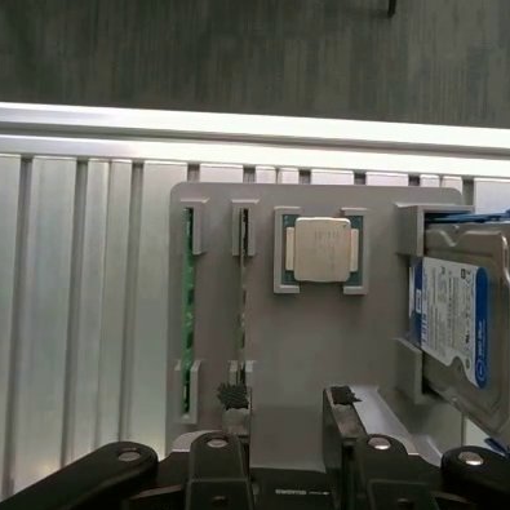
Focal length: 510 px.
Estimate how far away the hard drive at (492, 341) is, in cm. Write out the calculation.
Physical span ≈ 10.1 cm
Edge pixels: (492, 222), (492, 439)
Span in the image = 439 − 222 = 217 px
Distance = focal length × physical span ÷ span in the image = 510 × 10.1 ÷ 217 = 23.7 cm
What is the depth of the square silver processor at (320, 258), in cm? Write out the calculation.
Physical span ≈ 4.3 cm
Edge pixels: (320, 217), (320, 282)
Span in the image = 282 − 217 = 65 px
Distance = focal length × physical span ÷ span in the image = 510 × 4.3 ÷ 65 = 33.7 cm
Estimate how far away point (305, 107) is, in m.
1.21
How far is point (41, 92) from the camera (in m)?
1.18
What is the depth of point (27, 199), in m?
0.36
